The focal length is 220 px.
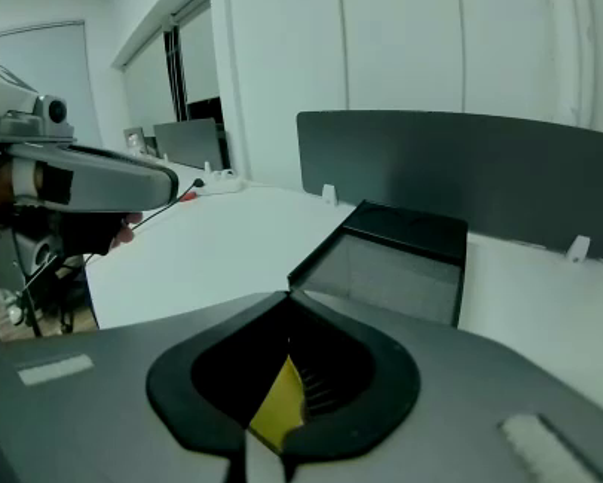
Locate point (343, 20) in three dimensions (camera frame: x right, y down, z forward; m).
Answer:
(0.124, -0.569, 0.404)

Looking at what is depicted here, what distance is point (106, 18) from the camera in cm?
113.7

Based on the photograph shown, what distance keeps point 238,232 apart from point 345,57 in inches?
21.45

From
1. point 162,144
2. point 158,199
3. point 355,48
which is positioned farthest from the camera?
point 162,144

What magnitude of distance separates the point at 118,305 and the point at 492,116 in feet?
2.438

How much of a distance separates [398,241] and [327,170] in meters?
0.303

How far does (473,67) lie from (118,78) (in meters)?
3.088

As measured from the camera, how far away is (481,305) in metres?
0.309

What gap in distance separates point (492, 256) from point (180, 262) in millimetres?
628

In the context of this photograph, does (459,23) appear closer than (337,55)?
Yes

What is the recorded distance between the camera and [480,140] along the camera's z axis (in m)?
0.321

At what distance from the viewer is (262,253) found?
0.462 meters

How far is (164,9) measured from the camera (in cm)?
76.5

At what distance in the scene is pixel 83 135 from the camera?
1635 millimetres

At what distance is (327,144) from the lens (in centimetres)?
51.9

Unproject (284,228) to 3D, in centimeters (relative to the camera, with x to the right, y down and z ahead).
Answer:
(-4.0, -3.1, 53.4)

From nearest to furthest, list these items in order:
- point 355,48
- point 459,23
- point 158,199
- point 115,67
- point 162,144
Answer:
point 158,199 → point 459,23 → point 355,48 → point 162,144 → point 115,67

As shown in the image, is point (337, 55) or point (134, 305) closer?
point (134, 305)

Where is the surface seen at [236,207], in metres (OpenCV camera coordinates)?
(-0.189, -0.096, 0.637)

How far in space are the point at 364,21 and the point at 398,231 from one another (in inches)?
20.69

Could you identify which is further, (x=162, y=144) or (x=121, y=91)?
(x=121, y=91)

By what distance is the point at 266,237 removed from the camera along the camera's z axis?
50.8 cm

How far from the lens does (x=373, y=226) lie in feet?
1.237
